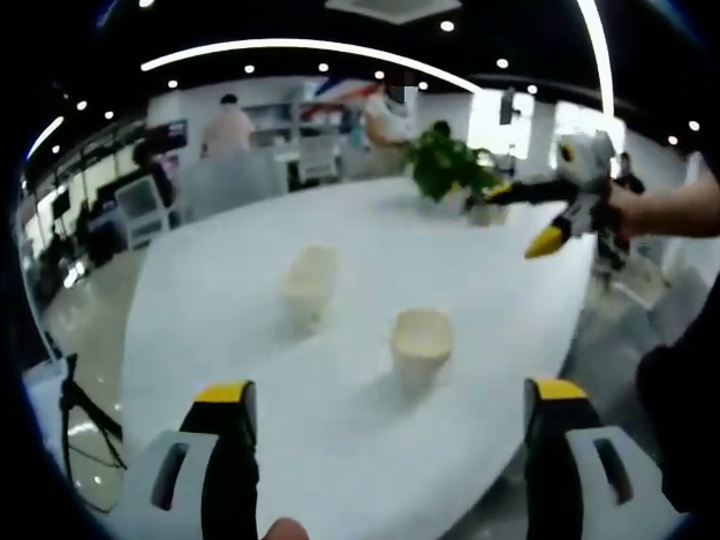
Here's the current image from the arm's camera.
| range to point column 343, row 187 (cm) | 122 |
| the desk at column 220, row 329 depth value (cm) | 38 |
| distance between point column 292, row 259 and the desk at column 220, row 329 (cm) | 26 |
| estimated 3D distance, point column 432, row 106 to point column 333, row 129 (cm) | 269 |
